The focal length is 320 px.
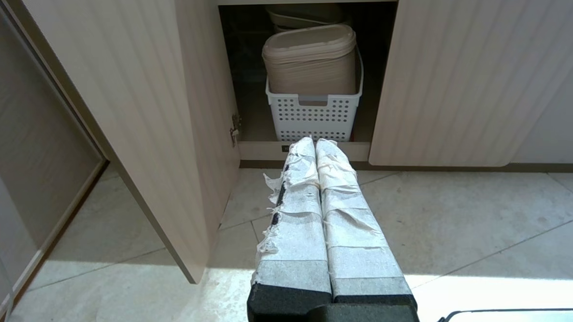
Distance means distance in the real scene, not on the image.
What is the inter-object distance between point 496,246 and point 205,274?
0.75 m

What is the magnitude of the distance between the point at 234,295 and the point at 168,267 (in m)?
0.19

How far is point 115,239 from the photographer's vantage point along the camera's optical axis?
2.835ft

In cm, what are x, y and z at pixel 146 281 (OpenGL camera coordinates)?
(-35.0, -30.2, -77.4)

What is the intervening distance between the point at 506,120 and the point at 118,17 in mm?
885

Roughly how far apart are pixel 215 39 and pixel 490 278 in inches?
33.97

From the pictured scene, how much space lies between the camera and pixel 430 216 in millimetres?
864

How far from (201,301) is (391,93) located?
679 millimetres

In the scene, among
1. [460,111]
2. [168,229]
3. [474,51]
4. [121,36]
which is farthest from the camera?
[460,111]

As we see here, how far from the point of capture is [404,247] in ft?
2.62

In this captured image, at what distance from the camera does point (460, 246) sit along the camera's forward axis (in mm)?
791

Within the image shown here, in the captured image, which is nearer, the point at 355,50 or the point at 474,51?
the point at 474,51

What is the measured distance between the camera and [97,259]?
823 mm

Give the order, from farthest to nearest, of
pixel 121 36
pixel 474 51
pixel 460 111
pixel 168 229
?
pixel 460 111, pixel 474 51, pixel 168 229, pixel 121 36

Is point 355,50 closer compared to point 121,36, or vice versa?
point 121,36

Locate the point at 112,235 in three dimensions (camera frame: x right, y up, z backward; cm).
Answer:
(-49.1, -21.0, -87.5)

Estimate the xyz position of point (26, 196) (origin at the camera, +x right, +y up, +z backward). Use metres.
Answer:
(-0.656, -0.090, -0.784)

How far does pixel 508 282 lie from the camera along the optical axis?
0.72 metres

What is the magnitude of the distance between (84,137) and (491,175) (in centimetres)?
127.3

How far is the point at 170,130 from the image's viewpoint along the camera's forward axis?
551 millimetres

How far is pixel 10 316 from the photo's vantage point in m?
0.72

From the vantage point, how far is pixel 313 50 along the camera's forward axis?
77.2 centimetres
